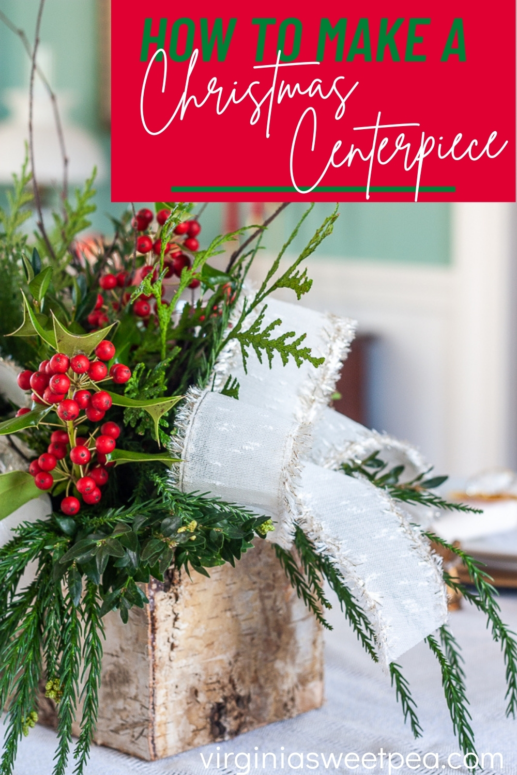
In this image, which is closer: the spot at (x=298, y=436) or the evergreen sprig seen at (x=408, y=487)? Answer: The spot at (x=298, y=436) is in front.
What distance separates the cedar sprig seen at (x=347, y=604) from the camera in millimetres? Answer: Somewhere near 709 mm.
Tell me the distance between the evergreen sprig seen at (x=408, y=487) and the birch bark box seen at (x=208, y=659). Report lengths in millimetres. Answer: Around 171 mm.
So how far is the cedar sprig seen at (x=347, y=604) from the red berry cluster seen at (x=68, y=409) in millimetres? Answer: They're about 193 mm apart.
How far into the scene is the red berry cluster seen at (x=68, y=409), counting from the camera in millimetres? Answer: 639 mm.
